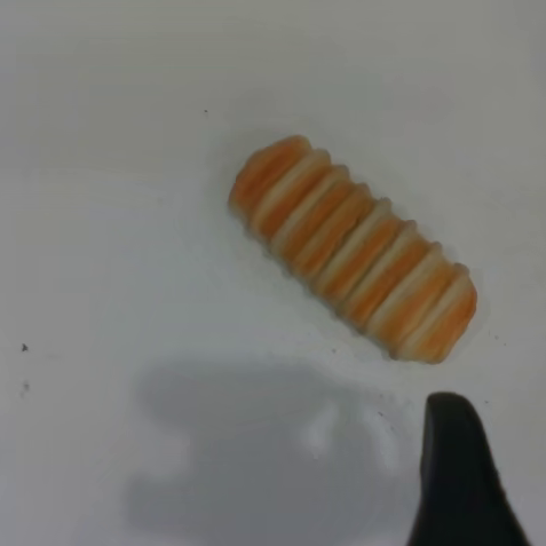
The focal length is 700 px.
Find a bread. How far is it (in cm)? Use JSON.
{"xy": [386, 279], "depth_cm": 32.8}
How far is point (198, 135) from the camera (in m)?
0.38
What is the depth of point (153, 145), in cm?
37.7
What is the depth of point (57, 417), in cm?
33.8
